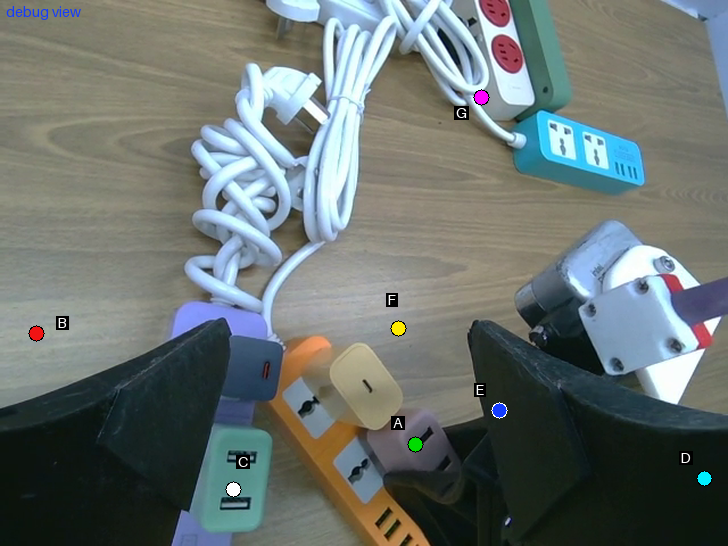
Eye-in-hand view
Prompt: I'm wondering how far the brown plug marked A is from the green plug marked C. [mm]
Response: Approximately 90 mm.

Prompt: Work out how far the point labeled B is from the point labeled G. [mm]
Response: Approximately 371 mm.

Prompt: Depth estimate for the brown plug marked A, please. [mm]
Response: Approximately 224 mm.

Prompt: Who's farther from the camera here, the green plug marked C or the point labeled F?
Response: The point labeled F.

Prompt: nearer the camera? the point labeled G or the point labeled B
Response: The point labeled B.

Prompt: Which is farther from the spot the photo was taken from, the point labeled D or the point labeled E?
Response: The point labeled E.

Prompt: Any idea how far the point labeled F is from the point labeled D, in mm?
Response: Approximately 274 mm.

